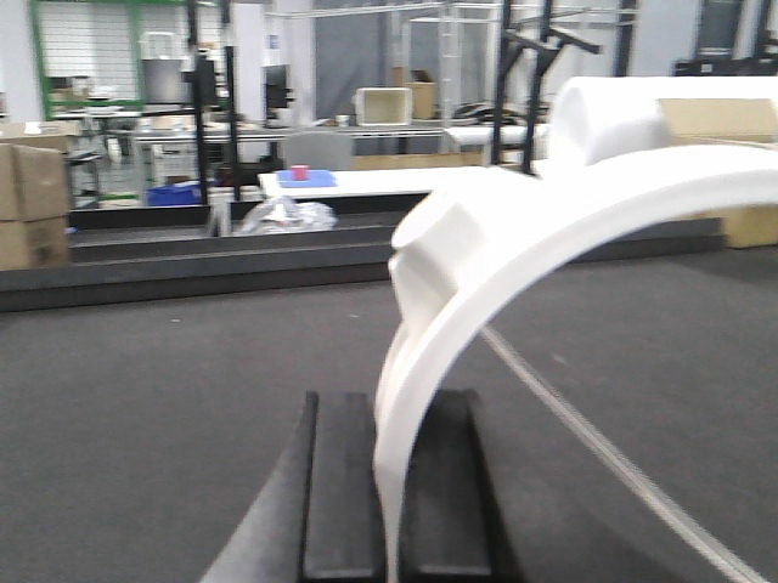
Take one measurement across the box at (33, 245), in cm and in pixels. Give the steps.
Real size ≈ 8.2 cm
Endpoints: (31, 221), (35, 266)
Size in the image = √((35 - 31)² + (266 - 221)²) = 45 px
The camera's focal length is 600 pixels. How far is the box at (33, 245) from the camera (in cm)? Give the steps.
Depth = focal length × real size / size in the image = 600 × 8.2 / 45 = 109.3 cm
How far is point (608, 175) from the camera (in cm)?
9.4
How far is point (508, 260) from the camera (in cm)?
8.7
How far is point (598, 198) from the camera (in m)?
0.087
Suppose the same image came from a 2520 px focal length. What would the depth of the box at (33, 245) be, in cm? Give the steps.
Depth = focal length × real size / size in the image = 2520 × 8.2 / 45 = 459.2 cm
